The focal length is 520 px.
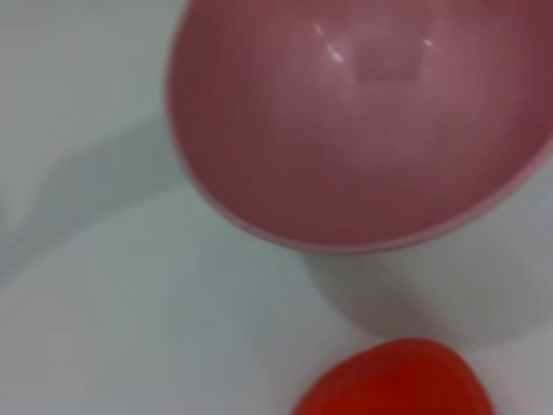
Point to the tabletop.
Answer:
(112, 303)

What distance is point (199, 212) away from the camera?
28.3 centimetres

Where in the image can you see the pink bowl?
(371, 121)

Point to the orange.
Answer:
[397, 380]
